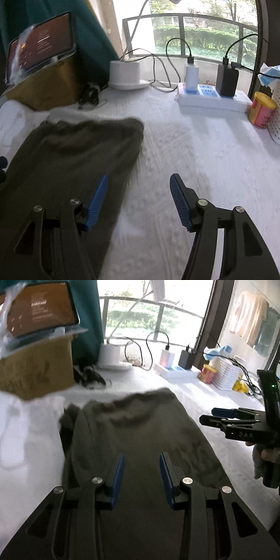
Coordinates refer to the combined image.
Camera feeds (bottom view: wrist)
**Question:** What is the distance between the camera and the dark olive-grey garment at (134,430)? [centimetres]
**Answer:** 21.6 centimetres

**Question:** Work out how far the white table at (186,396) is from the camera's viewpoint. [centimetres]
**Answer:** 34.2 centimetres

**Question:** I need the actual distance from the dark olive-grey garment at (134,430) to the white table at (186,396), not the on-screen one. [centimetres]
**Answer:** 20.2 centimetres

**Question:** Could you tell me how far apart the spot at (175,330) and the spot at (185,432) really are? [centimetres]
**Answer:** 204.9 centimetres

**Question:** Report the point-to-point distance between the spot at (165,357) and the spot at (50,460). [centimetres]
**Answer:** 41.5 centimetres

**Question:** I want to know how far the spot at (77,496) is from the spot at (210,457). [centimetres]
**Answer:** 22.2 centimetres

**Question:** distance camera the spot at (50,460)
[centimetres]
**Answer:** 13.6 centimetres

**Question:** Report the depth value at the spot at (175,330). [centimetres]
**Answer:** 165.3 centimetres

